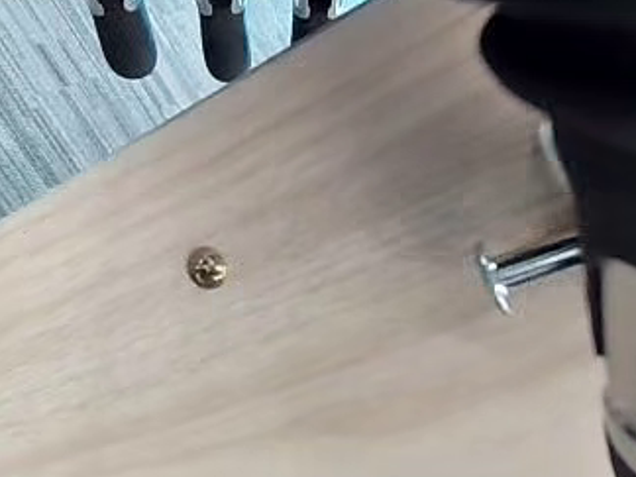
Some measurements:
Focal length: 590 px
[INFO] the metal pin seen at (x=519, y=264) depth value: 0.09 meters.
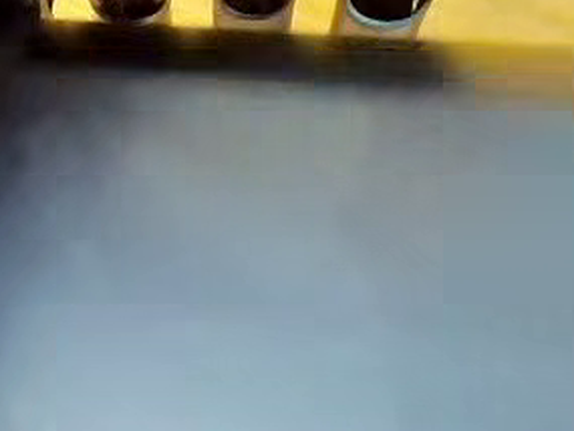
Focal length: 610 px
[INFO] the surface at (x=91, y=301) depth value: 0.08 meters.
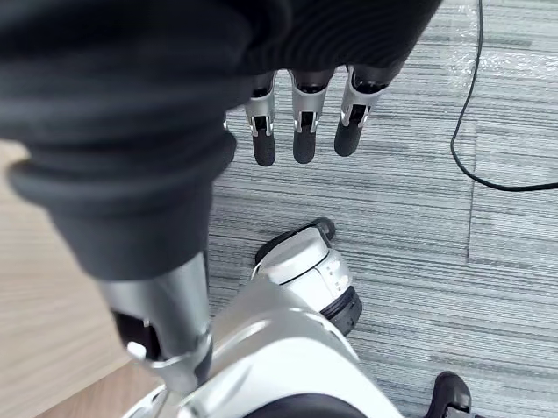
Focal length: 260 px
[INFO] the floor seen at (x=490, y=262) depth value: 0.56 meters.
